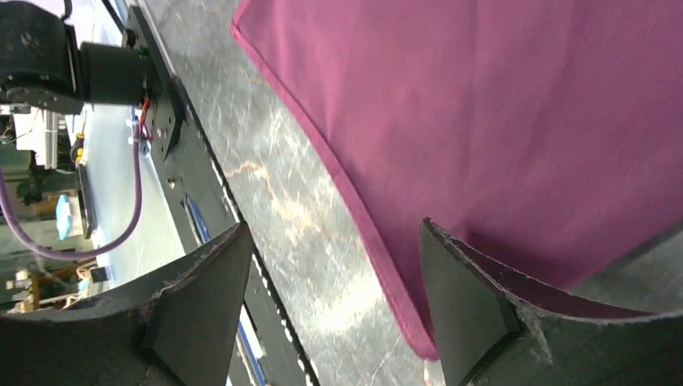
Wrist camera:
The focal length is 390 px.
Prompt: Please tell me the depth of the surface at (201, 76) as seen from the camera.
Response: approx. 338 millimetres

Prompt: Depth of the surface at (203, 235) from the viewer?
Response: approx. 354 millimetres

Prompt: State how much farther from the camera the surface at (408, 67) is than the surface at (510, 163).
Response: approx. 30 millimetres

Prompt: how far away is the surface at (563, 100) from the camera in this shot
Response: approx. 126 millimetres

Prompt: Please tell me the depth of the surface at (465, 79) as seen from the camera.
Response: approx. 151 millimetres

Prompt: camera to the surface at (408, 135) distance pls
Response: approx. 174 millimetres

